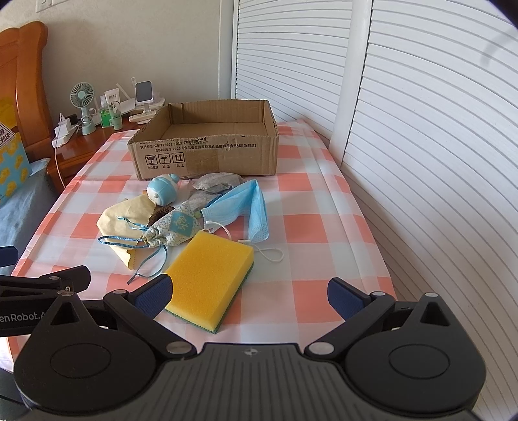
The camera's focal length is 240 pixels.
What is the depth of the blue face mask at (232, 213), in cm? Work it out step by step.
Physical size: about 7.3 cm
Endpoints: (203, 218), (265, 209)
Size in the image = sqrt((265 - 203)^2 + (218 - 209)^2) = 63 px
Depth = focal length * physical size / size in the image = 240 * 7.3 / 63 = 27.8 cm
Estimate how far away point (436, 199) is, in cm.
30.7
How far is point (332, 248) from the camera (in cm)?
29.4
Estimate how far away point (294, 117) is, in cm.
67.5
